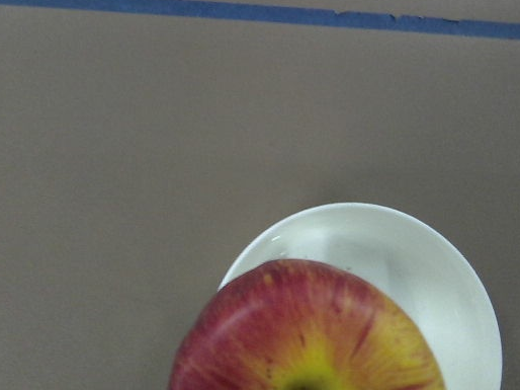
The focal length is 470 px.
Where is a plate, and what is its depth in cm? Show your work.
Pixel: (380, 243)
Edges: (267, 229), (498, 333)
Span in the image = √((498 - 267)² + (333 - 229)²) = 253 px
True span ≈ 10.9 cm
Depth = focal length × true span / span in the image = 470 × 10.9 / 253 = 20.2 cm
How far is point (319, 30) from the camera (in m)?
0.256
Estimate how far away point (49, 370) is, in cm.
22.4
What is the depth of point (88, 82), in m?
0.245
